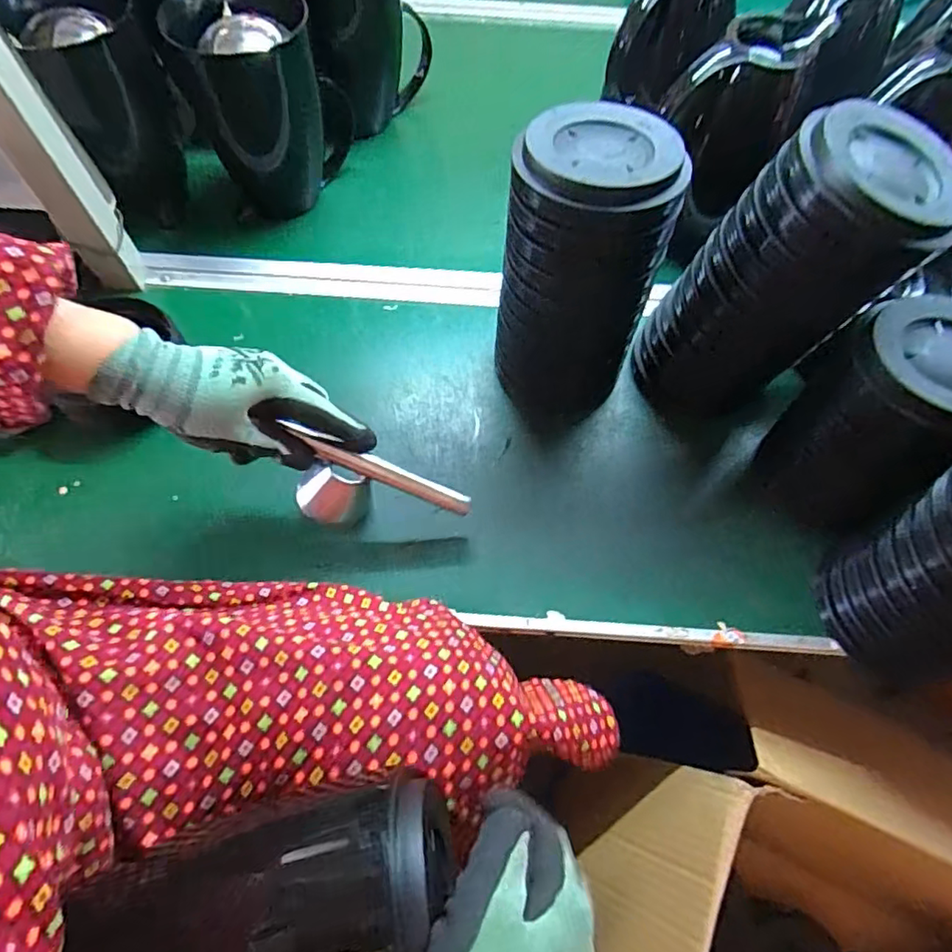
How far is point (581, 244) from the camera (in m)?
0.430
